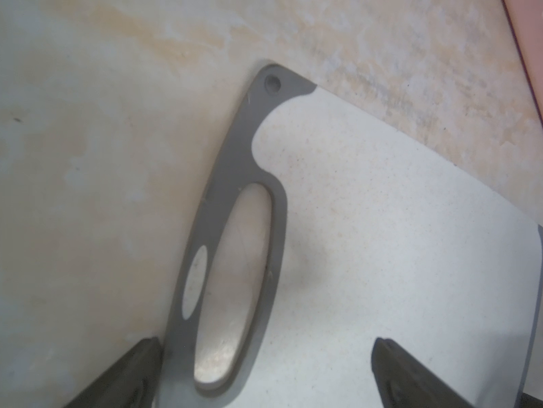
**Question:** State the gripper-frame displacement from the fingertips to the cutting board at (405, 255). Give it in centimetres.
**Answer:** Right 9.3 centimetres, up 0.0 centimetres and forward 5.5 centimetres

